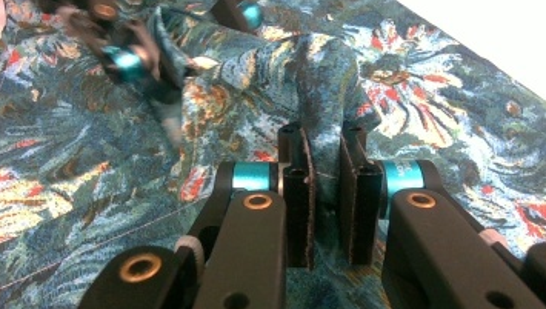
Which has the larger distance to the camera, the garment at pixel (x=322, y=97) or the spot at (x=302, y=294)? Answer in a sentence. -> Comparing the spot at (x=302, y=294) and the garment at pixel (x=322, y=97), the more distant object is the spot at (x=302, y=294).
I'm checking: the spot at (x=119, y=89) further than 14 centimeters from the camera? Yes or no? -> Yes.
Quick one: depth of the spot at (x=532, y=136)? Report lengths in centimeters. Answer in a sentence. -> Measured from the camera, the spot at (x=532, y=136) is 19.1 centimeters away.
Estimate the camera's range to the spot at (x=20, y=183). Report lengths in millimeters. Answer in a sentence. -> The range from the camera to the spot at (x=20, y=183) is 179 millimeters.
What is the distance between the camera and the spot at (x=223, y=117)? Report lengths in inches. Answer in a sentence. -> The camera sees the spot at (x=223, y=117) at a depth of 5.8 inches.
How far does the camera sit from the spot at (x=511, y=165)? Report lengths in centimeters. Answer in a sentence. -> The estimated depth of the spot at (x=511, y=165) from the camera is 18.3 centimeters.
